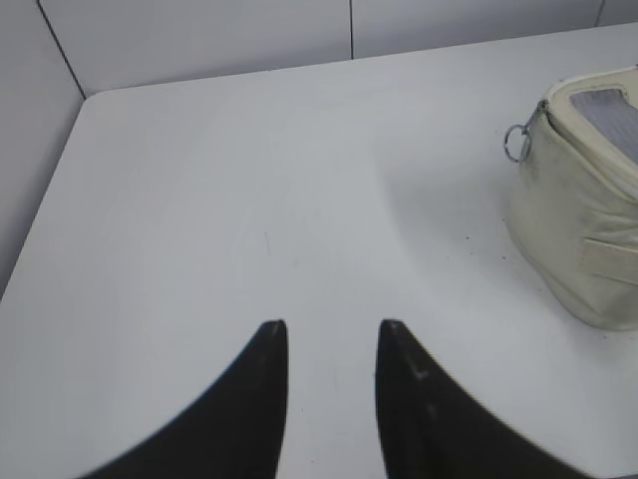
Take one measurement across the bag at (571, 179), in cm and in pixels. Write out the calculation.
True size ≈ 17.6 cm
Edges: (571, 80), (571, 310)
Apparent size = 310 − 80 = 230 px
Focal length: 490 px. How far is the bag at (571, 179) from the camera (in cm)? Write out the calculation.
Distance from the camera = focal length × true size / apparent size = 490 × 17.6 / 230 = 37.5 cm
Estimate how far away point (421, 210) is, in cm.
48.6
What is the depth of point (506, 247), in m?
0.442
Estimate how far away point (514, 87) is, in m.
0.619
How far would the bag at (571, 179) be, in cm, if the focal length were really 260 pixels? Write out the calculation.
Distance from the camera = focal length × true size / apparent size = 260 × 17.6 / 230 = 19.9 cm
